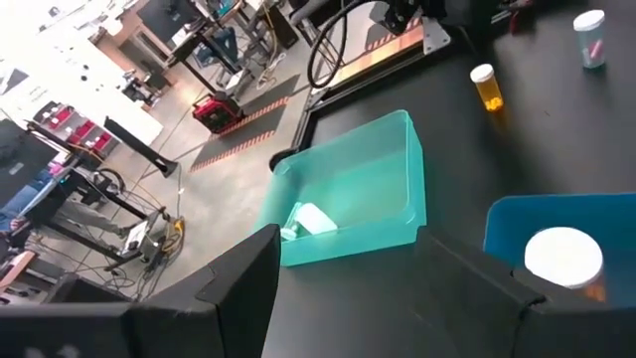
The spot at pixel (397,328) appears at a camera distance of 1.1 ft.
The spot at pixel (270,113) lies at a distance from the spot at pixel (397,328) of about 10.2 ft.
The distance between the camera and the spot at pixel (165,124) comes out to 17.7 ft.
Of the spot at pixel (145,287) and the spot at pixel (406,87), the one sitting further away is the spot at pixel (145,287).
The distance between the camera and the spot at pixel (270,113) comes out to 10.8 ft.
The spot at pixel (145,287) and the spot at pixel (539,263) are 9.8 ft apart.
Relative to the camera, the spot at pixel (539,263) sits at a depth of 0.8 ft.
